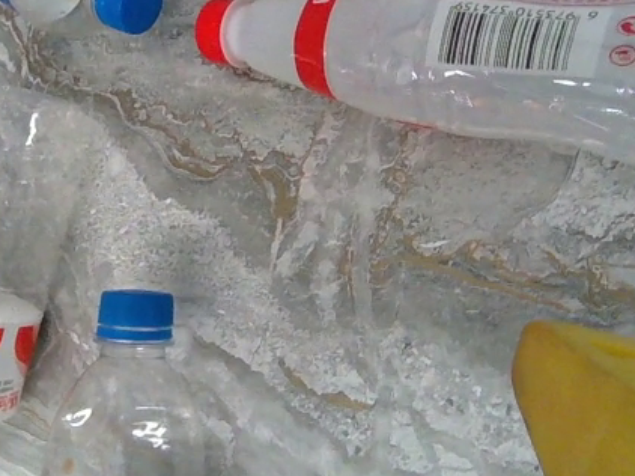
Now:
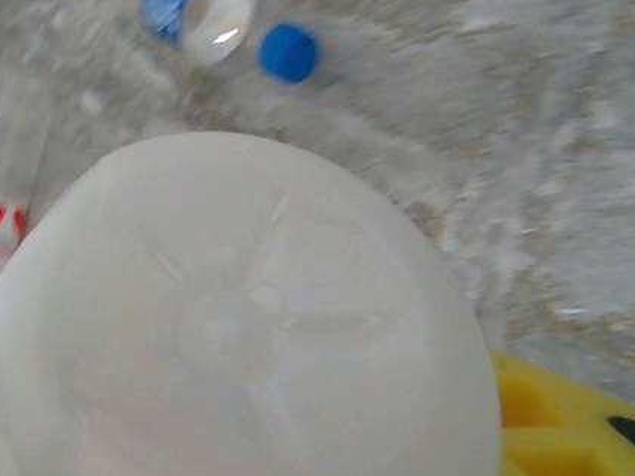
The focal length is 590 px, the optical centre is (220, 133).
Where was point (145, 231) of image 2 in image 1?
moved
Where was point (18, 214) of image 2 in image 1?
out of view
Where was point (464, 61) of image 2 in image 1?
out of view
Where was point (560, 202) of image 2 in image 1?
[417, 132]
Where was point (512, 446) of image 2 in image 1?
on the gripper
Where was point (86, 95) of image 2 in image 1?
out of view
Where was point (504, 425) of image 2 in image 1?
on the gripper
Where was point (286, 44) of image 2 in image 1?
out of view
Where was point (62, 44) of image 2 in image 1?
out of view
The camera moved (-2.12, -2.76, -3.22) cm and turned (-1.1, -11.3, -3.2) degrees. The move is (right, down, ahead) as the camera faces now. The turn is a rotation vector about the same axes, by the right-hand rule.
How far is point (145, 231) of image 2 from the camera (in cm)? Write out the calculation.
Match in image 1: it moved, so can't triangulate
Depth ≈ 6.5 cm
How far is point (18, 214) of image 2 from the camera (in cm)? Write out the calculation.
Match in image 1: out of view, so can't triangulate
Depth ≈ 47.9 cm
